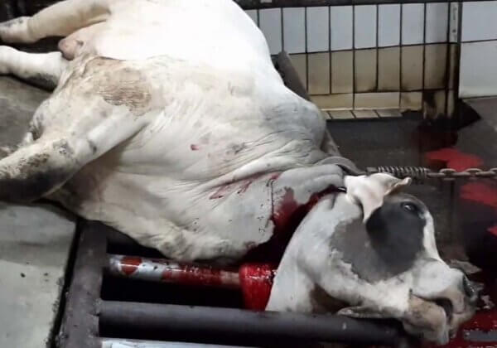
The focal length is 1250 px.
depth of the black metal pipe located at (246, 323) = 2.8 m
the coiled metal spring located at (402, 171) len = 0.2 m
